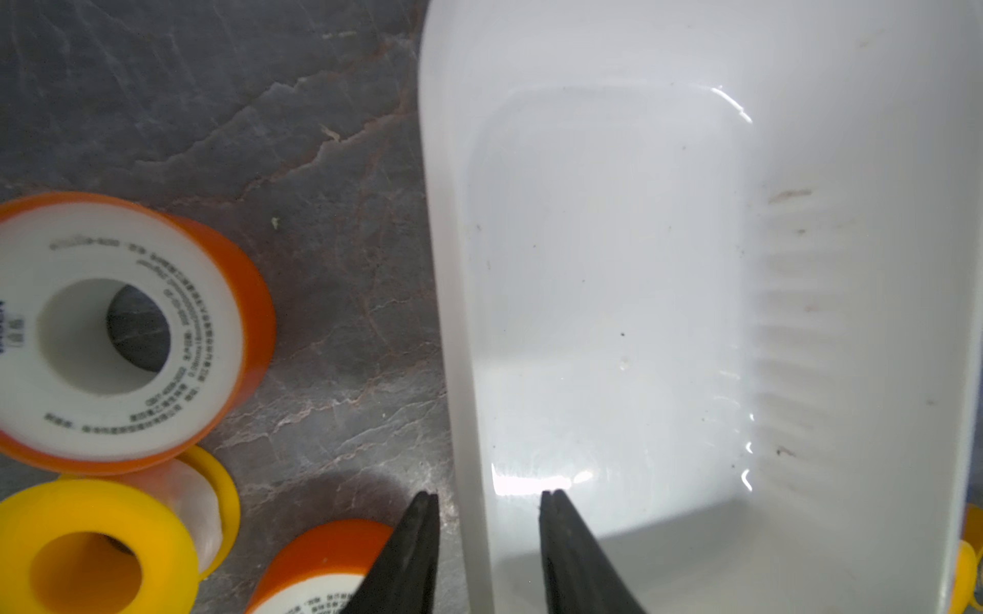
Is the orange spool seen at [123, 330] on the gripper's right or left side?
a. right
b. left
Answer:
b. left
Seen from my wrist camera, is the orange spool seen at [123, 330] above or below my line, and how far?
a. down by 3 centimeters
b. up by 3 centimeters
Answer:
b. up by 3 centimeters
how far do I still have to push forward to be even with the orange spool seen at [123, 330]
a. 2 centimeters
b. 4 centimeters
Answer:
b. 4 centimeters
